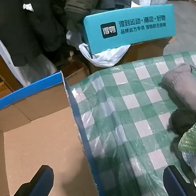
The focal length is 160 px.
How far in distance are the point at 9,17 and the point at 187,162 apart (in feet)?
2.045

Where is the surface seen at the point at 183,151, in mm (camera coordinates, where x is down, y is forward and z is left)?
(87, 236, -146)

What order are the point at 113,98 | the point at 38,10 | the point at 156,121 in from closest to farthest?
the point at 156,121
the point at 113,98
the point at 38,10

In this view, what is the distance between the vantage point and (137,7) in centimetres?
48.1

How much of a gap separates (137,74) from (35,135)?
11.36 inches

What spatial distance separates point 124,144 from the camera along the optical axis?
29.1 cm

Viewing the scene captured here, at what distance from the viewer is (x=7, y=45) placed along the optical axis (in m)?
0.498

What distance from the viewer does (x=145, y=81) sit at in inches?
15.20

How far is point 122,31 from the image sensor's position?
517 millimetres

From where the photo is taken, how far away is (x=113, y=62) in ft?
1.819

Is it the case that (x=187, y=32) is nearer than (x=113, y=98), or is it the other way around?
(x=113, y=98)

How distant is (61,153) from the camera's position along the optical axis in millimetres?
320

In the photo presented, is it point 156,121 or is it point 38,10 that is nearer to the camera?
point 156,121

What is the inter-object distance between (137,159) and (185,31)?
1.230 metres

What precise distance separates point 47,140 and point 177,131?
281 millimetres

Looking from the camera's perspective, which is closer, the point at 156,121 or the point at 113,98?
the point at 156,121

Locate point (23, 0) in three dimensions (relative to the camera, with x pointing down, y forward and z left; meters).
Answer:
(-0.345, 0.439, 0.256)

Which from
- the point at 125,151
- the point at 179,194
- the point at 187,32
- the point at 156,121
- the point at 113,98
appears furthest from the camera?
the point at 187,32

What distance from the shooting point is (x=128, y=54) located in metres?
0.593

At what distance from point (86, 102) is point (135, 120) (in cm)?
11.8

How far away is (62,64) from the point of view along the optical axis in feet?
2.826

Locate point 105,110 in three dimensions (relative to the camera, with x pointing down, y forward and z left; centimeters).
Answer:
(2.7, 34.3, -1.6)

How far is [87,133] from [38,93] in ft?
0.437
